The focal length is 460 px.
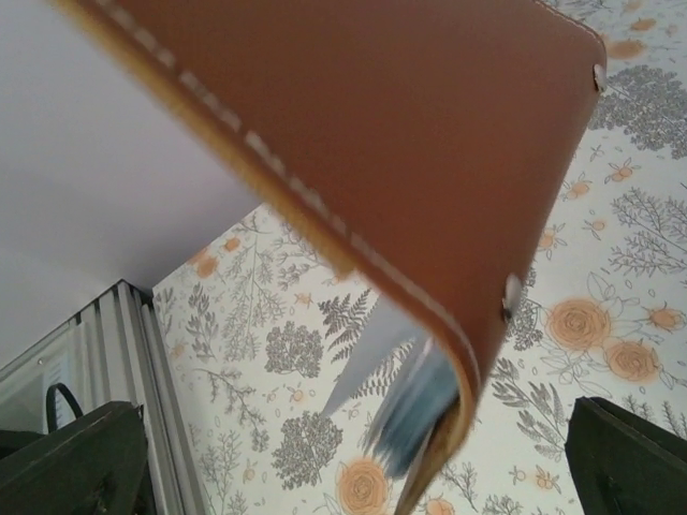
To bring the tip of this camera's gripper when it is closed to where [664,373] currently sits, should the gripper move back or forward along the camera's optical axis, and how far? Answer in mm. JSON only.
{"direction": "forward", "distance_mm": 193}

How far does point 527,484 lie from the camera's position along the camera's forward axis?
0.287m

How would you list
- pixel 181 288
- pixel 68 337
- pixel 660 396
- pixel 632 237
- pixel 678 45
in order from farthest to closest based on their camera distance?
pixel 68 337 > pixel 181 288 > pixel 678 45 > pixel 632 237 > pixel 660 396

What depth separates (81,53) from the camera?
0.433 meters

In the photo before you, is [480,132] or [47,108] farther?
[47,108]

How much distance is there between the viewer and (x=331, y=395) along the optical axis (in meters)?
0.383

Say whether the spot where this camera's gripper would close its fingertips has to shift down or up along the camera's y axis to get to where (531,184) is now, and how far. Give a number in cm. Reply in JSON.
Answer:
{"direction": "up", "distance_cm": 4.6}

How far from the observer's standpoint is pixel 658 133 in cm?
38.8

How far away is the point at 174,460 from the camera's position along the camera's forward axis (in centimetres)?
41.3

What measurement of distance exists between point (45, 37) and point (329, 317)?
0.359 m

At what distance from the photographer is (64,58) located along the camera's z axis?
43.1 centimetres

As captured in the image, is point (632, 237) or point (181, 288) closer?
point (632, 237)

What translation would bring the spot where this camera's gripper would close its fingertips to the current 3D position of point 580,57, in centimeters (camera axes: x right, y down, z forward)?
(5.1, -8.1, 1.0)

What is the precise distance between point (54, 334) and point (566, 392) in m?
0.599

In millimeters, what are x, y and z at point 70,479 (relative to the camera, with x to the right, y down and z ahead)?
(-41, 33, 69)

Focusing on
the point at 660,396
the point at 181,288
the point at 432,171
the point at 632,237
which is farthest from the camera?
the point at 181,288

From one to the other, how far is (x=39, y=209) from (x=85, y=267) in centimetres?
9.3

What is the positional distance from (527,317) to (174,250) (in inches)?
17.68

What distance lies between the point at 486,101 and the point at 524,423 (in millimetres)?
292

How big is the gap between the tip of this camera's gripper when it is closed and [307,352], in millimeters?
328

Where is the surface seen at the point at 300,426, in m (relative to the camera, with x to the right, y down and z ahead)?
(-0.036, 0.139, 0.378)

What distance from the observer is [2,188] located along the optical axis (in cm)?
47.4

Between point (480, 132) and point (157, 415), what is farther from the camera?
point (157, 415)

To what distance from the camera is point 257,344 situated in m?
0.447

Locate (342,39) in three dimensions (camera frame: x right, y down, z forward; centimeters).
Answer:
(0.0, -2.9, 6.2)

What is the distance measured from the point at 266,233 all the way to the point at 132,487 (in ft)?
1.501

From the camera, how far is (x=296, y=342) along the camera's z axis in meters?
0.428
